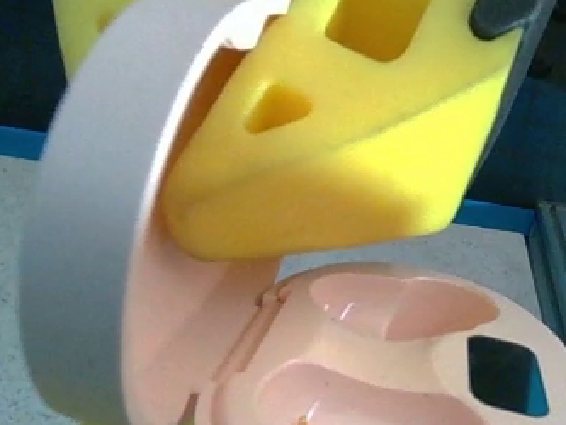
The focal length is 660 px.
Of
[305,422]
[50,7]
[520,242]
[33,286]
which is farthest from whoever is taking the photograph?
[50,7]

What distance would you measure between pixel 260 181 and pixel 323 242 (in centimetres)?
1.4

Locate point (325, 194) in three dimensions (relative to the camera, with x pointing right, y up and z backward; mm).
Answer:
(4, 2, -66)

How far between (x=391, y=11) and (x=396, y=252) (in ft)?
1.793

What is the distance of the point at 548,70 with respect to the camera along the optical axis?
119mm

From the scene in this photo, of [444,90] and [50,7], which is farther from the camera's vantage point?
[50,7]

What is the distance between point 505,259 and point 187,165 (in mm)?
586

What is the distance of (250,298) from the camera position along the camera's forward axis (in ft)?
0.268

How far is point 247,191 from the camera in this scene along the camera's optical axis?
0.205ft

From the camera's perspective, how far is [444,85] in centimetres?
6.1

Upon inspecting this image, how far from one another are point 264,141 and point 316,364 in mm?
24

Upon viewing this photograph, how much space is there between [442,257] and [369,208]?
0.549 metres

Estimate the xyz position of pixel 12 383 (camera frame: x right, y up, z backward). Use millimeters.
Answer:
(-174, -112, -466)

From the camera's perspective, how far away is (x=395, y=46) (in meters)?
0.071

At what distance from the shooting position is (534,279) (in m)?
0.580

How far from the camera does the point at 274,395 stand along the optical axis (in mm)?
67

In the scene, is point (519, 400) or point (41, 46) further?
point (41, 46)

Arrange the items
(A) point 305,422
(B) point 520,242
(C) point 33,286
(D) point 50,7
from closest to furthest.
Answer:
(C) point 33,286 → (A) point 305,422 → (B) point 520,242 → (D) point 50,7

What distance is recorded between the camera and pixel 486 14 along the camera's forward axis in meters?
0.061

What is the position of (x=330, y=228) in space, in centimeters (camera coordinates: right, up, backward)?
(0.5, -0.2, -7.1)

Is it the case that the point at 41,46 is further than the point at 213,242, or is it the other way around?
the point at 41,46

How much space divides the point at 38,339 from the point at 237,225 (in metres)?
0.023

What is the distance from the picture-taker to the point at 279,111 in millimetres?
65
